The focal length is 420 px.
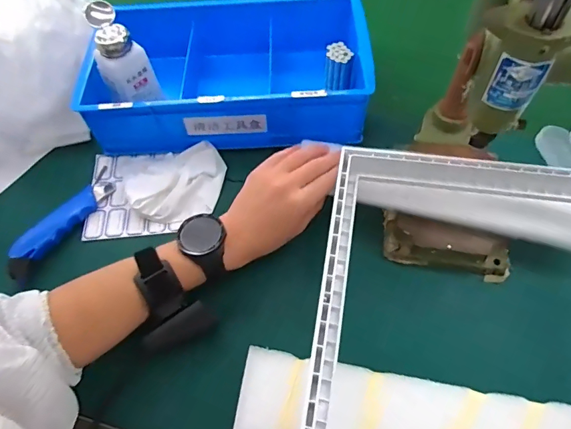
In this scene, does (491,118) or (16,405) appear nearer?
(16,405)

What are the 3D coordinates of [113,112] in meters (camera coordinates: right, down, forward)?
(-0.202, -0.120, 0.483)

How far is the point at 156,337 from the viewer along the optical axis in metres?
0.40

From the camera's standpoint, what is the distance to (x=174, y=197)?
503 millimetres

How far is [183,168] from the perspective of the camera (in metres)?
0.52

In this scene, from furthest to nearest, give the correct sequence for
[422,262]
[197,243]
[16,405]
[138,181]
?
[138,181] > [422,262] > [197,243] > [16,405]

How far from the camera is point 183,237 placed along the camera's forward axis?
1.341 feet

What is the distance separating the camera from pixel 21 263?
17.96 inches

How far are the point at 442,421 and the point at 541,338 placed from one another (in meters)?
0.14

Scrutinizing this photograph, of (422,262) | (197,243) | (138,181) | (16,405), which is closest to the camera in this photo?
(16,405)

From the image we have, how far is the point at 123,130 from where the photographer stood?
514 mm

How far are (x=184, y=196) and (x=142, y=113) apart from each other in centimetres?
10.8

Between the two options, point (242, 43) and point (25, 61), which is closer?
point (25, 61)

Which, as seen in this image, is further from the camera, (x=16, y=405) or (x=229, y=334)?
(x=229, y=334)

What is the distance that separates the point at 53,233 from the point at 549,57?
0.50 m

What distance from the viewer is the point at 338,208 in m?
0.39

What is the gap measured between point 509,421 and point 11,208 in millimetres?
624

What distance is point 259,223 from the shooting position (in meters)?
0.42

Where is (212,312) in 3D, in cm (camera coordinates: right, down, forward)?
(-7.6, 10.1, 42.3)

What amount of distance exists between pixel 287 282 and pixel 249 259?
0.05 metres

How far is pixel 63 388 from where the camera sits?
12.78 inches

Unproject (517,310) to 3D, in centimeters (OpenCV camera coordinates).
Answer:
(23.3, 9.6, 42.3)

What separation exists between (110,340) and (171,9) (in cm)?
40.8
